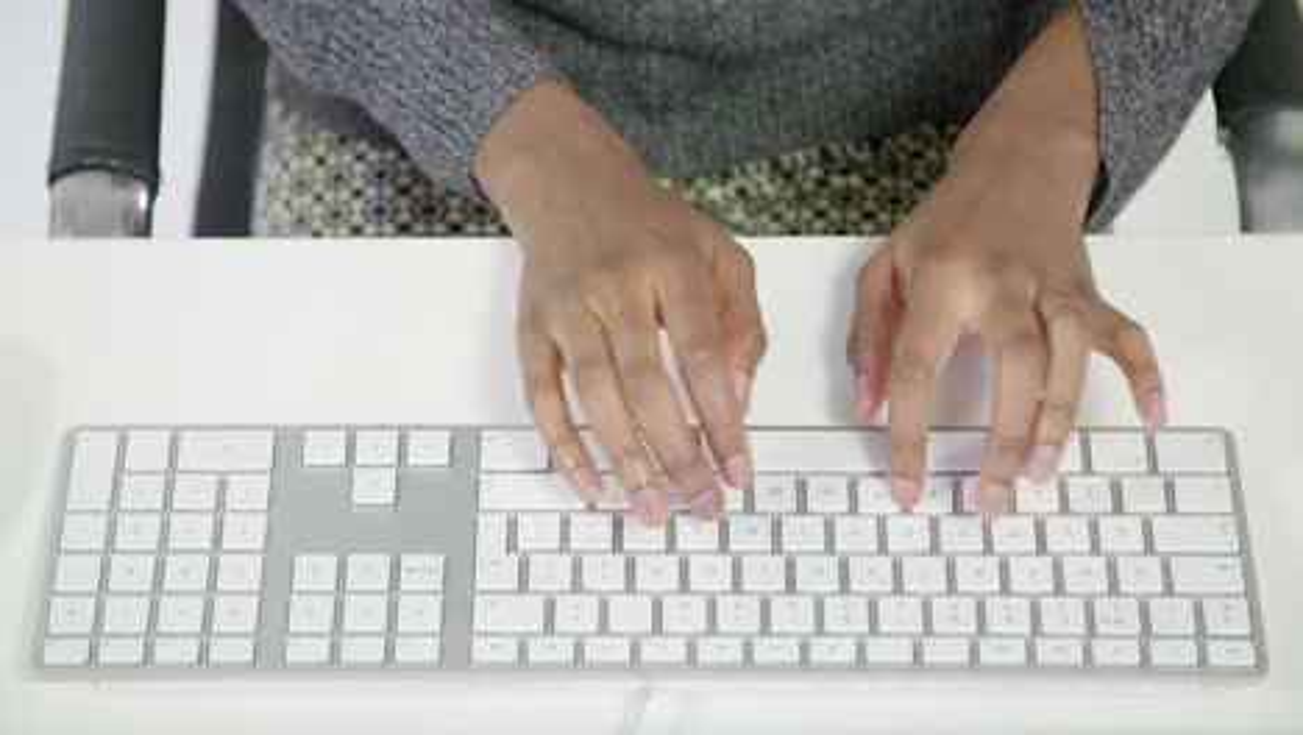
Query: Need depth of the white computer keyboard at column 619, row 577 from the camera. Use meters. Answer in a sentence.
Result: In this image, the depth of the white computer keyboard at column 619, row 577 is roughly 0.847 m.
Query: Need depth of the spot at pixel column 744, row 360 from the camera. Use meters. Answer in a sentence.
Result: In this image, the depth of the spot at pixel column 744, row 360 is roughly 0.871 m.
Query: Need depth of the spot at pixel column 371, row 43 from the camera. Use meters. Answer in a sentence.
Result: In this image, the depth of the spot at pixel column 371, row 43 is roughly 0.966 m.
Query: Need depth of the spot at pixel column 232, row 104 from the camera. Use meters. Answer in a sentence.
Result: In this image, the depth of the spot at pixel column 232, row 104 is roughly 1.115 m.
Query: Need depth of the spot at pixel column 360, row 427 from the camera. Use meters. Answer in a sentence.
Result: In this image, the depth of the spot at pixel column 360, row 427 is roughly 0.880 m.
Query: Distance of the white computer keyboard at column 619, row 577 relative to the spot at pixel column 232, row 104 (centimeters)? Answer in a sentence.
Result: The white computer keyboard at column 619, row 577 lies at a distance from the spot at pixel column 232, row 104 of about 37.6 cm.
